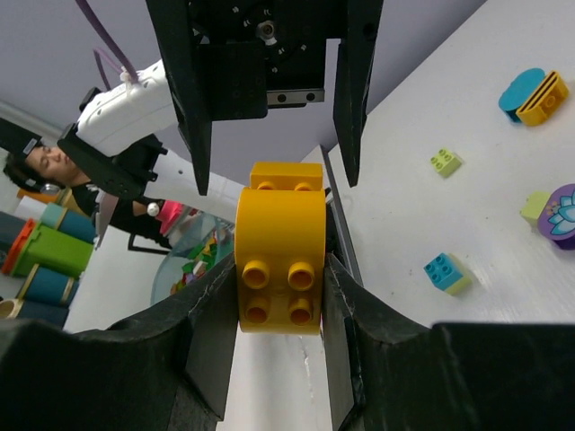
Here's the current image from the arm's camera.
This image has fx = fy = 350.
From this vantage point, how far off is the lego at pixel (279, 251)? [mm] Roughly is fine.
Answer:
I'd say 128 millimetres.
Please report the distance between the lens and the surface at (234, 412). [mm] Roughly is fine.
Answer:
I'd estimate 686 millimetres.
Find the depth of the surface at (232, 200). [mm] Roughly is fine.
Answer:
It's about 543 millimetres away.
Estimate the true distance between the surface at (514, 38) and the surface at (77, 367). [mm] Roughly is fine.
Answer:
The distance is about 673 millimetres.
